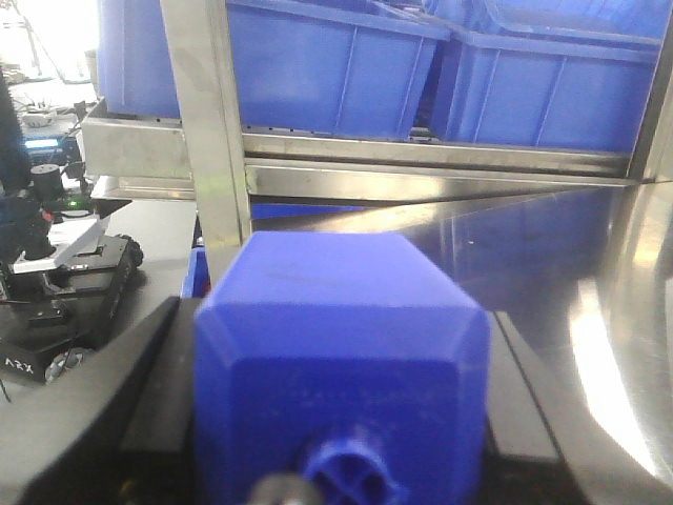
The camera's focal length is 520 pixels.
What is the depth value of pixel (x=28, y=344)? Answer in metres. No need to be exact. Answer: 1.29
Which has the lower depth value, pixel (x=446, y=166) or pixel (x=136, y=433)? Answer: pixel (x=136, y=433)
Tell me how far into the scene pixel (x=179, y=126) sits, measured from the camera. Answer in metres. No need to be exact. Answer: 0.64
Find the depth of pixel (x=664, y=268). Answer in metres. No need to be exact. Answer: 0.55
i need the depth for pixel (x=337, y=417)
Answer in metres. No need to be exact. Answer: 0.07
